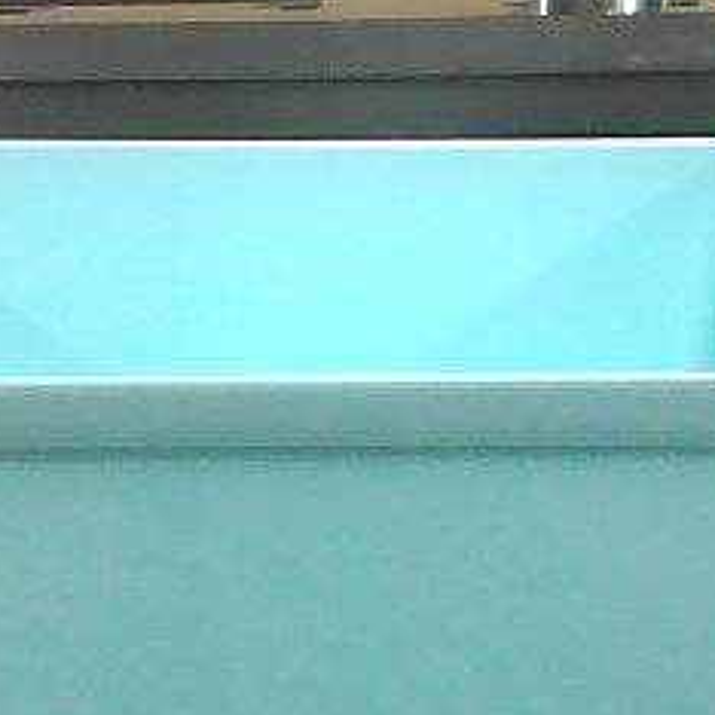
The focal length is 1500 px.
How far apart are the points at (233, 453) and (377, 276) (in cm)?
23.4
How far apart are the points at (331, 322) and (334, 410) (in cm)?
23.7
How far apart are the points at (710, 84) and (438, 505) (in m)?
0.825
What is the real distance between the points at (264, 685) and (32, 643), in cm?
4.6
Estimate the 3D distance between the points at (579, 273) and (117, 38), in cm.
62.8
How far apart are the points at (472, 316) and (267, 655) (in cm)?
23.4
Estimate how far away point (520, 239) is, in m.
0.488
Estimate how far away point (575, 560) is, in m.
0.281
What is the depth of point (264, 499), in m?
0.279
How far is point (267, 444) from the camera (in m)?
0.272
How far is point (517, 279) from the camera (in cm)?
49.0
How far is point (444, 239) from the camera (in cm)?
48.9
